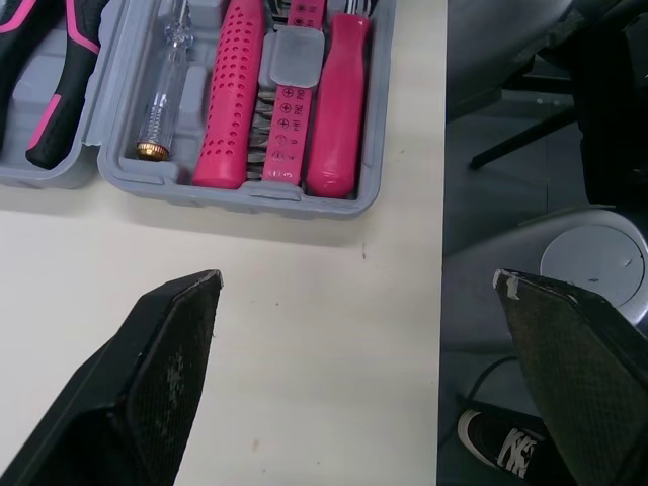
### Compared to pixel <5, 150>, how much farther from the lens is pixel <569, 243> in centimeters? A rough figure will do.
Pixel <569, 243> is 8 centimeters farther back.

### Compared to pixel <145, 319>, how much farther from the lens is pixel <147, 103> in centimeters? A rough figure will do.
Pixel <147, 103> is 11 centimeters farther back.

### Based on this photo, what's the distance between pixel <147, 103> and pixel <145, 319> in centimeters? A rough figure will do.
Approximately 14 centimeters.

